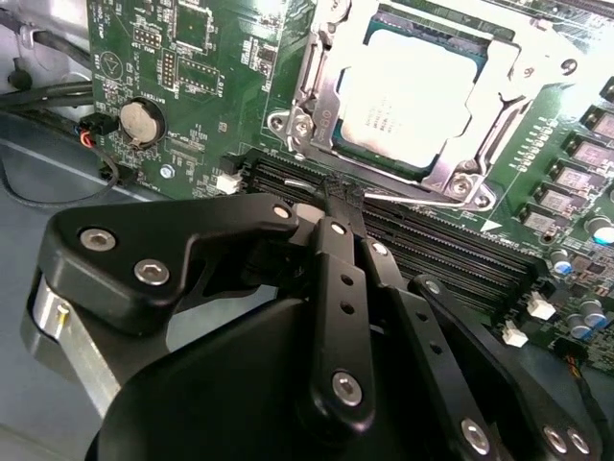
<question>Distance, the spot at pixel 68,194 to the spot at pixel 44,290, in cm? Tell me briefly.</question>
<answer>Just about 14.5cm.</answer>
<question>Distance, the spot at pixel 394,92 to the spot at pixel 142,261, in cm? Tell me briefly.</question>
<answer>Just about 10.9cm.</answer>
<question>Distance, the spot at pixel 388,50 to the spot at pixel 557,85, in cm? Tell me briefly.</question>
<answer>Just about 6.0cm.</answer>
<question>What's the depth to the spot at pixel 557,85, in cm? Answer in a sentence.</question>
<answer>It's 13.0cm away.</answer>
<question>So how far away from us is the spot at pixel 394,92 in this picture, in cm? Tell me briefly.</question>
<answer>Estimated at 14.0cm.</answer>
<question>Please report the distance between the lens and the spot at pixel 68,194. Measure in cm. Answer in a sentence.</question>
<answer>I'd say 19.3cm.</answer>
